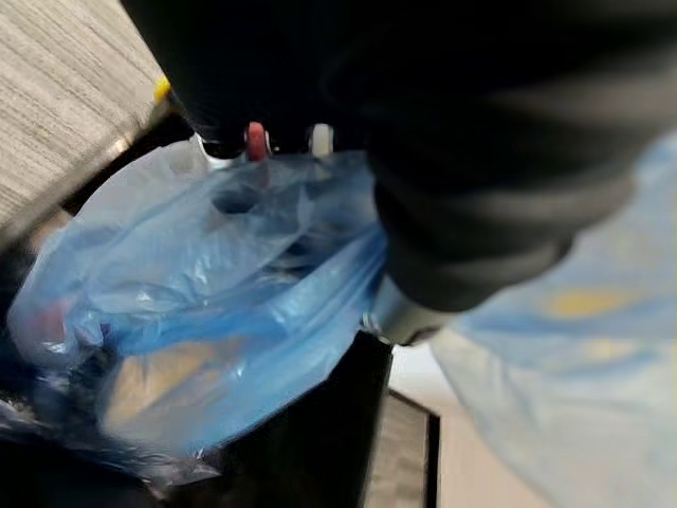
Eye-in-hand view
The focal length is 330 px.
Estimate the camera's range to the spot at x=437, y=287. (in m) Round it.
0.10 meters.
Estimate the camera's range to the spot at x=553, y=240. (in m) Round it.
0.08 meters.
Estimate the camera's range to the spot at x=6, y=181. (in m) Round it.
0.47 meters.
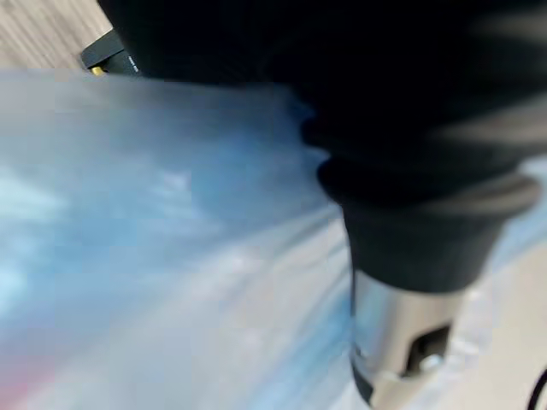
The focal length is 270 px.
Estimate the camera's range to the spot at x=461, y=278. (in m) Round it.
0.07 meters.
Estimate the camera's range to the spot at x=39, y=168. (in m) Round it.
0.12 meters.
Estimate the camera's range to the spot at x=94, y=363. (in m) Round it.
0.12 meters.
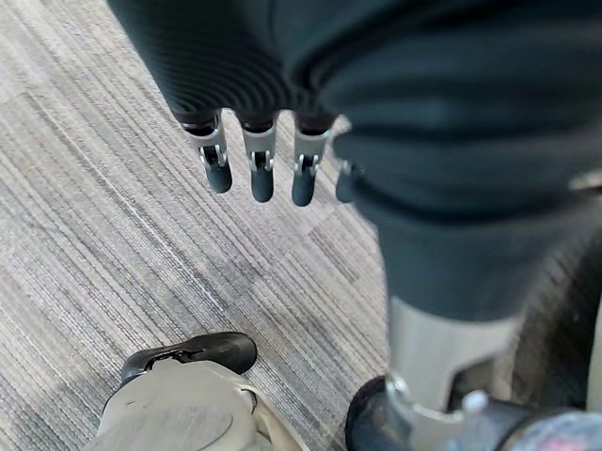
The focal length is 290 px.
Estimate the camera's range to the spot at x=451, y=356. (in m) Round it.
0.09 meters.
Estimate the camera's range to the spot at x=51, y=23. (in m) Round it.
0.43 meters.
Estimate the camera's range to the spot at x=575, y=361. (in m) Round it.
0.56 meters.
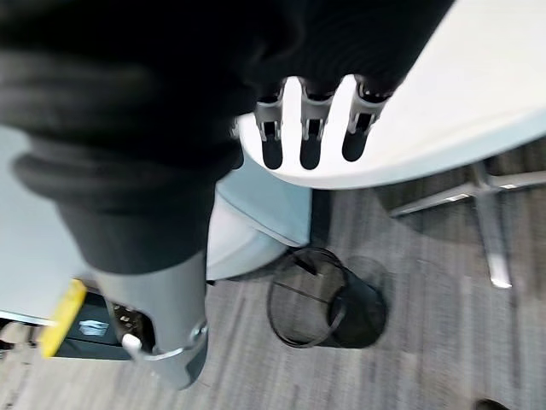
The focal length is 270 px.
Estimate the camera's range to the spot at x=85, y=112. (in m) Round it.
0.05 meters.
Estimate the camera's range to the spot at x=110, y=242. (in m) Round it.
0.06 meters.
Estimate the camera's range to the spot at x=60, y=124. (in m) Round it.
0.05 meters.
